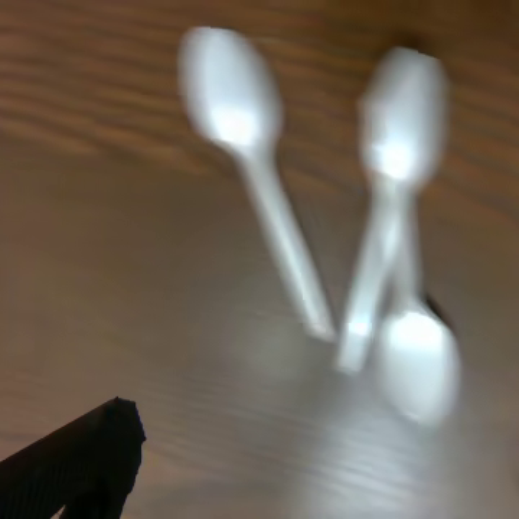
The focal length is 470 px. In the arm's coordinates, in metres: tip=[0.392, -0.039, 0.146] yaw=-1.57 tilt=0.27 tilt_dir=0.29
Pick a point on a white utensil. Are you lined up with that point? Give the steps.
White utensil: pixel (228, 85)
Where the gripper would land: (350, 266)
Error right in the picture: about -0.062 m
Error up in the picture: about 0.091 m
Picture right, in the arm's axes = (cos(yaw), sin(yaw)) = (cos(-1.57), sin(-1.57)) = (0.001, -1.000)
Picture up, in the arm's axes = (-sin(yaw), cos(yaw)) = (1.000, 0.001)
Move = error right * picture right + error up * picture up = -0.062 * (0.001, -1.000) + 0.091 * (1.000, 0.001) = (0.091, 0.062) m
Goal = tip + move = (0.392, -0.039) + (0.091, 0.062) = (0.483, 0.023) m
Distance to move = sqrt(0.091^2 + 0.062^2) = 0.110 m
Lined up (within 0.02 m)? 0.110 >= 0.02, so no
